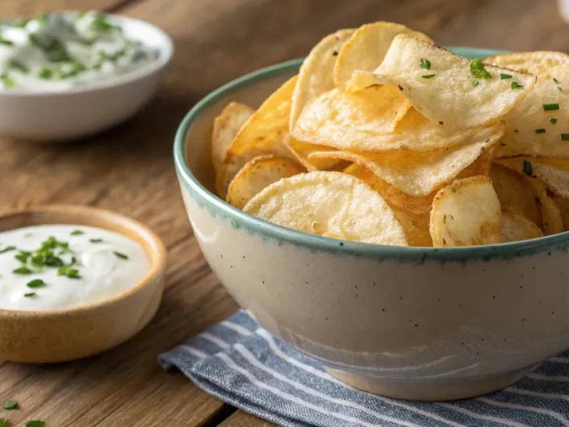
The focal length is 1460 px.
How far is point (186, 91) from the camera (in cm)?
89.9
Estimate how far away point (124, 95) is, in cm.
82.0
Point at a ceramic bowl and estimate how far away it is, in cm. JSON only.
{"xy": [423, 285], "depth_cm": 51.3}
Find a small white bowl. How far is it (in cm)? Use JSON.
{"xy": [57, 104], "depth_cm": 79.7}
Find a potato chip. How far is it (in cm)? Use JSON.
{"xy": [421, 163], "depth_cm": 55.6}
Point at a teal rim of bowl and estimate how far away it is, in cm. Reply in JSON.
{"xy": [418, 251], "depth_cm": 50.7}
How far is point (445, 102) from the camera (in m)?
0.554
